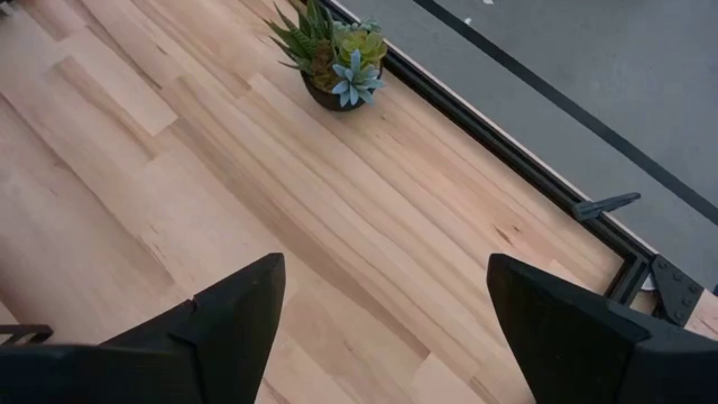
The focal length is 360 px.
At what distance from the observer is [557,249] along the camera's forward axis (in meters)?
0.45

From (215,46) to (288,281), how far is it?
0.35 m

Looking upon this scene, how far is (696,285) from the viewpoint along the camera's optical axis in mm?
423

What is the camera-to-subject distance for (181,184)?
441 mm

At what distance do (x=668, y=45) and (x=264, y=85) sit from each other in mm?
2090

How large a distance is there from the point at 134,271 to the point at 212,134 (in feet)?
0.61

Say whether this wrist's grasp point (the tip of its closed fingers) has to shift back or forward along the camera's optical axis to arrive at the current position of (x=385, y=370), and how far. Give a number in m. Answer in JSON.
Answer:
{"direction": "forward", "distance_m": 0.280}

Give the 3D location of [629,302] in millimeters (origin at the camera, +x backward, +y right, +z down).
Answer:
(-418, 317, 111)

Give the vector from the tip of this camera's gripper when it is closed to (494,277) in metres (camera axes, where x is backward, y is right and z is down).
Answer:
(0.004, 0.029, 0.002)

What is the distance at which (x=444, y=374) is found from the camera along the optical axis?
1.287 ft

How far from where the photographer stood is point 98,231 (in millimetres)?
414

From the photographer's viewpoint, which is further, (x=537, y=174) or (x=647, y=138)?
(x=647, y=138)

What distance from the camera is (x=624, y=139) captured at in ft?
5.02

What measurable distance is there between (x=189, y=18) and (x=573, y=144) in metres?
1.51

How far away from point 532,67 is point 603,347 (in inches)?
72.98

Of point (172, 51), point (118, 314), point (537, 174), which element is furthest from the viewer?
point (172, 51)

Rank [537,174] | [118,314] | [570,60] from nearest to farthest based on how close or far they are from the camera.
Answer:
[118,314] < [537,174] < [570,60]

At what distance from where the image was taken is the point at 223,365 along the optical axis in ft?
0.22

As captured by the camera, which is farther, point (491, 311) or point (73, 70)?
point (73, 70)

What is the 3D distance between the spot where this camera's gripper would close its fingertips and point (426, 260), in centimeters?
33.6

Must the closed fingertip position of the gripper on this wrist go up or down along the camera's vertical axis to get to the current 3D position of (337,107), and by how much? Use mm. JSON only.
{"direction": "up", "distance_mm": 145}

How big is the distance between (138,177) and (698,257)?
1826 millimetres

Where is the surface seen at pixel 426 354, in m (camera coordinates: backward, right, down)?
(-0.398, 0.078, 0.161)

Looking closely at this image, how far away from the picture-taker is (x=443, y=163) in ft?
1.57

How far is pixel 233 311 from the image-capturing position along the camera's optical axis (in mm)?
72

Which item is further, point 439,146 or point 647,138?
point 647,138

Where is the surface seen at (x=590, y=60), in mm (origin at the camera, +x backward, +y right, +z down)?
(-1665, 1080, -672)
